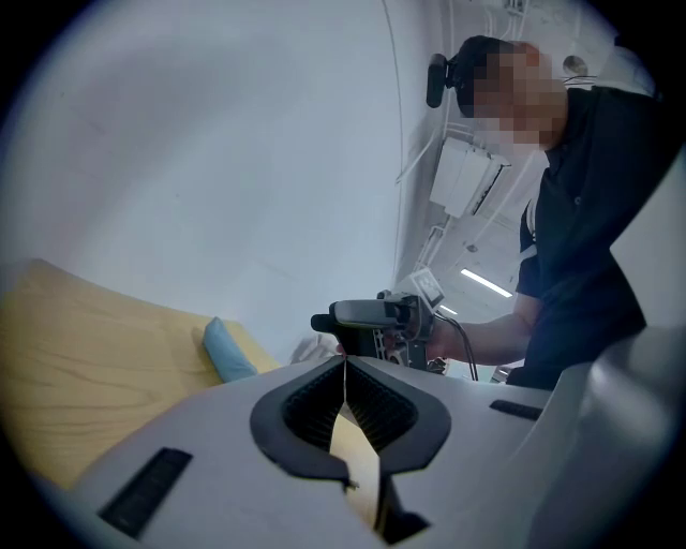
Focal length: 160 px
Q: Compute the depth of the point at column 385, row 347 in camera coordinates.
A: 20.3 cm.
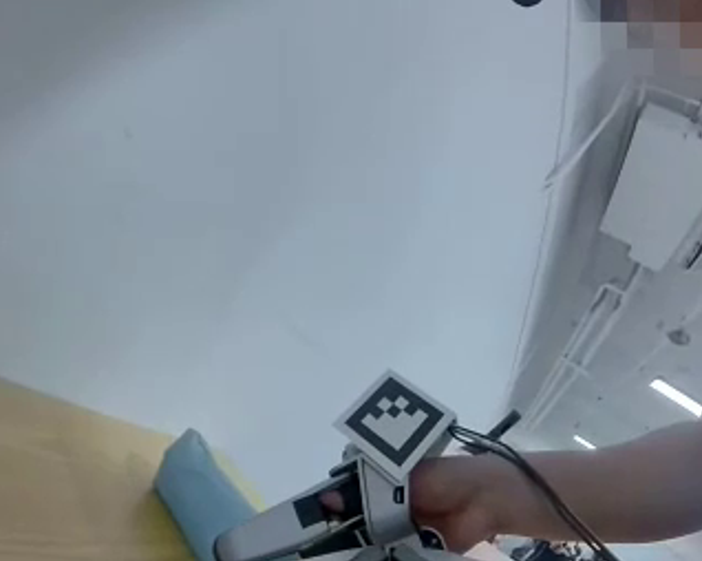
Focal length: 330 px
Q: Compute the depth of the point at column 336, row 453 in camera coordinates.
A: 81.0 cm.
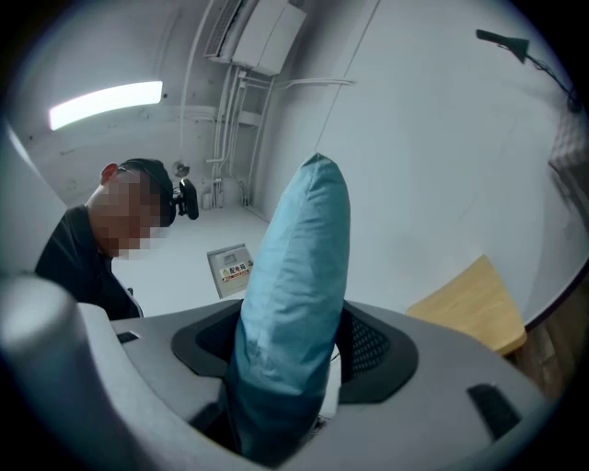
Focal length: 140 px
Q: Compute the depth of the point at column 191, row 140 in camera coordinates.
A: 128.6 cm.
